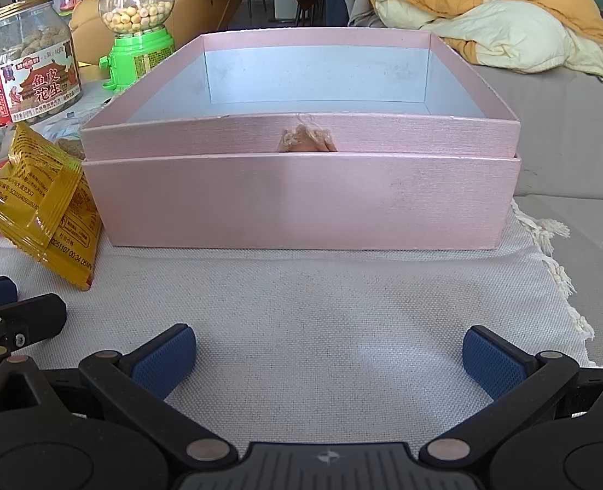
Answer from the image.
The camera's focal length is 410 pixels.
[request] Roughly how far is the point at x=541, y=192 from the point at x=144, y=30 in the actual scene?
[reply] Roughly 47.9 cm.
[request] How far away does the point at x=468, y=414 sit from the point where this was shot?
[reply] Somewhere near 12.6 cm.
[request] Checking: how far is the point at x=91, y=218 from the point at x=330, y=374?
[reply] Around 15.2 cm.
